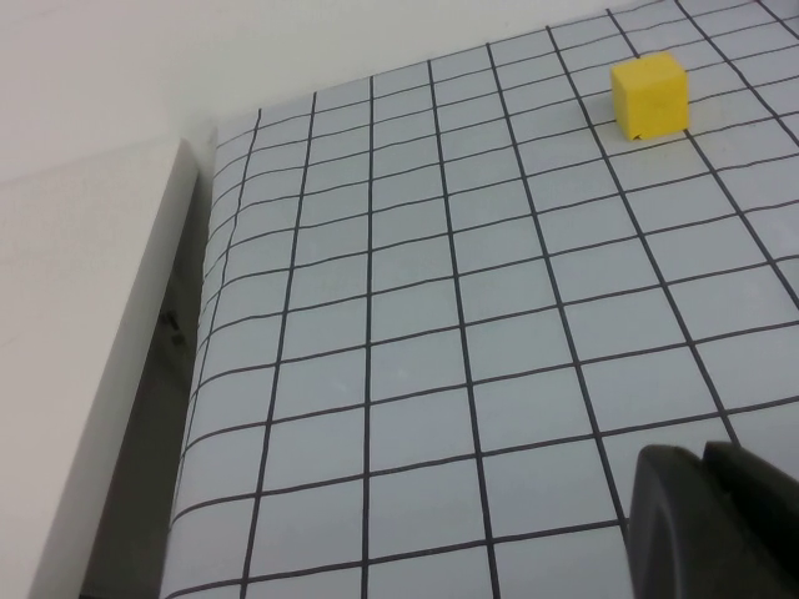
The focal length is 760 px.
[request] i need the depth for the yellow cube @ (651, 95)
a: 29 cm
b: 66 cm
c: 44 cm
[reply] c
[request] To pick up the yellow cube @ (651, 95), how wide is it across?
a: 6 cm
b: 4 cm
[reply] b
